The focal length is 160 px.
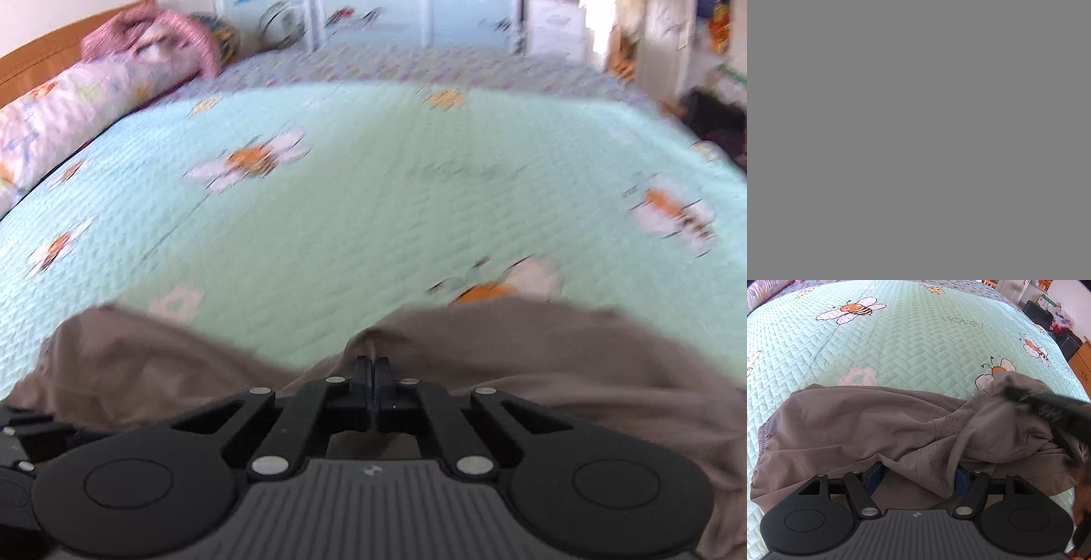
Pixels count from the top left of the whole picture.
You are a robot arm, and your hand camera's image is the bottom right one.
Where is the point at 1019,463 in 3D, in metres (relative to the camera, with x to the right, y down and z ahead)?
(0.123, 0.045, 0.159)

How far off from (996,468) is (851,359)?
0.818 feet

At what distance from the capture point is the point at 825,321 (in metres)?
0.267

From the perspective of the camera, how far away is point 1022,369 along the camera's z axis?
29.5cm

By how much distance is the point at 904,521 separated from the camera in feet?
0.182

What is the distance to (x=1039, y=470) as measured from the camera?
15.1 centimetres

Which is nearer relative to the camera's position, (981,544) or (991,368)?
(981,544)

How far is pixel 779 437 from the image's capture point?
0.118m

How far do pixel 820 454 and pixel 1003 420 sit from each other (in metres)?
0.189

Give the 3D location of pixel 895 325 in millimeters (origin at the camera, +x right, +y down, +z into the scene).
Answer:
(-43, -206, 281)

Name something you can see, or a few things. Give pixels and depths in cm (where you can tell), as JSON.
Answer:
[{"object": "mint-green quilted bedspread", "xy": [910, 344], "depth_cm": 25.5}, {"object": "wooden cabinet", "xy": [1080, 364]}]

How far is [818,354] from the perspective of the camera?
21.6cm

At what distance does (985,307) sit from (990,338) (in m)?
0.312

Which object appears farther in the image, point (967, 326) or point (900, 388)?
point (967, 326)

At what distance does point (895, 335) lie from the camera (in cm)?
26.3

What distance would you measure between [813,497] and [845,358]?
8.63 inches

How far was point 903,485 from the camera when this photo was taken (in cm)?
14.5

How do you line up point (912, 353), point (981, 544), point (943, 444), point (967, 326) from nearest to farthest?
1. point (981, 544)
2. point (943, 444)
3. point (912, 353)
4. point (967, 326)
